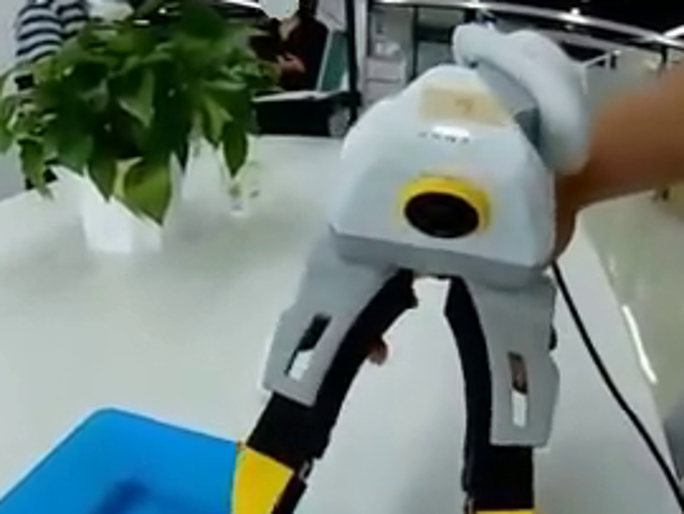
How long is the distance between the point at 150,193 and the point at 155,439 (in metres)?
0.374

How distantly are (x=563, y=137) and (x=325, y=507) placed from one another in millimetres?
228

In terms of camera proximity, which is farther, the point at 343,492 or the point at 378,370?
the point at 378,370

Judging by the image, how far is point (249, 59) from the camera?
24.55 inches

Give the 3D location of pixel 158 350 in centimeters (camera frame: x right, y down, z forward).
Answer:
(-15.6, 7.7, 43.1)

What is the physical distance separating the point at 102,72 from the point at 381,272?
1.637 ft

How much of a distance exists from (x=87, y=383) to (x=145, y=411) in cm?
6.7

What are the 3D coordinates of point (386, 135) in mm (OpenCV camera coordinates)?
(13, -35, 152)

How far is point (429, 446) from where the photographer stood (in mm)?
331

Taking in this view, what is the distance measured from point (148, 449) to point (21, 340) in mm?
269

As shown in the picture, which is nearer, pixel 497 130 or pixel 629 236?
pixel 497 130

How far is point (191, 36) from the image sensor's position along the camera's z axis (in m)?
0.597

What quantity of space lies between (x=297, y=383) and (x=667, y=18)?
6706 millimetres

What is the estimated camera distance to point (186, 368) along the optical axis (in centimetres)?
40.7

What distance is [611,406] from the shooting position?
1.258 feet

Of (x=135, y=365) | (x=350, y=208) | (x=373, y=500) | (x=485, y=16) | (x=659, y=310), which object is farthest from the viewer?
(x=485, y=16)

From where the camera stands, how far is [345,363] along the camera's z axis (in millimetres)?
195

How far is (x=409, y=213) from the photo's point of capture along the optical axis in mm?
161

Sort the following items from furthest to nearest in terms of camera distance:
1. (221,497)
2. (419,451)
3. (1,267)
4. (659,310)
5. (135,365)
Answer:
1. (659,310)
2. (1,267)
3. (135,365)
4. (419,451)
5. (221,497)

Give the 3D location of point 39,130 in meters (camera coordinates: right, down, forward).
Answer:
(-0.338, -0.163, 0.537)

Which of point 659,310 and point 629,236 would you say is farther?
point 629,236

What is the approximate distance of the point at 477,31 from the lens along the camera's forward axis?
0.171m

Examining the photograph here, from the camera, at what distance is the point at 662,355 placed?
2257mm
